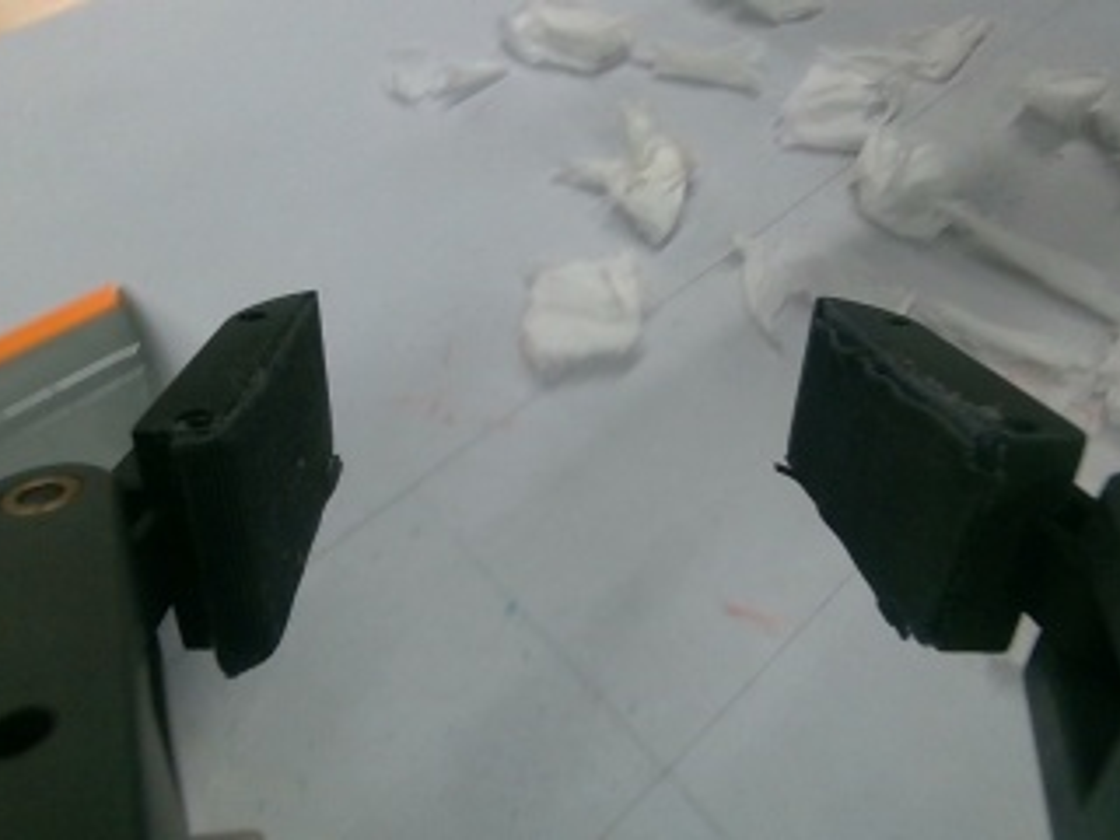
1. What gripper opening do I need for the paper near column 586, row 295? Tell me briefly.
About 3.6 centimetres across.
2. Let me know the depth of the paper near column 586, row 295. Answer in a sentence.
I'd estimate 23.7 centimetres.
